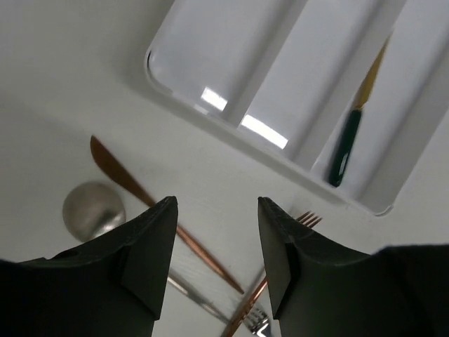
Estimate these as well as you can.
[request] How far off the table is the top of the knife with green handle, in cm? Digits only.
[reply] 1.6
